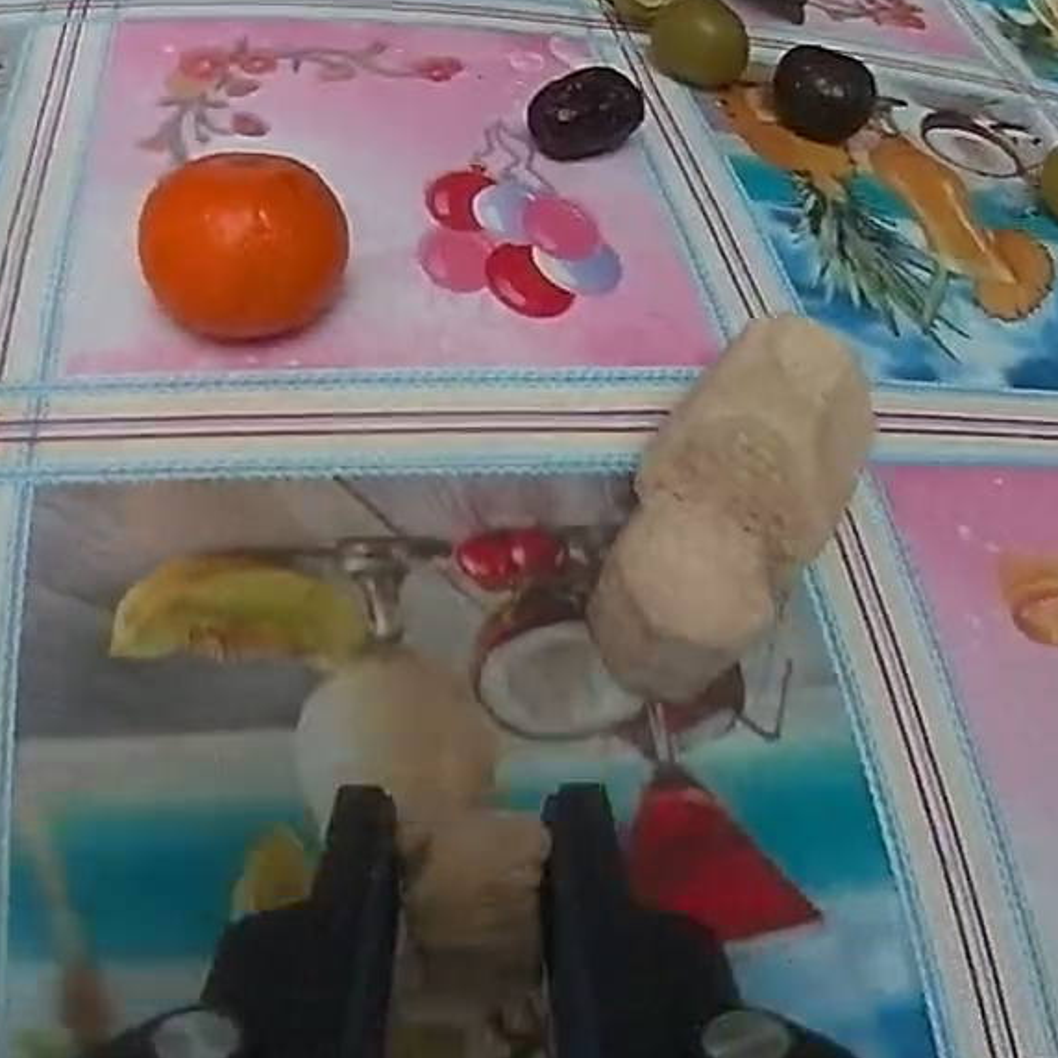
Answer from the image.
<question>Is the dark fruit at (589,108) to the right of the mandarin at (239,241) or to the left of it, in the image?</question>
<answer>right</answer>
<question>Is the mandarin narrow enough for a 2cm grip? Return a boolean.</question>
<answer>false</answer>
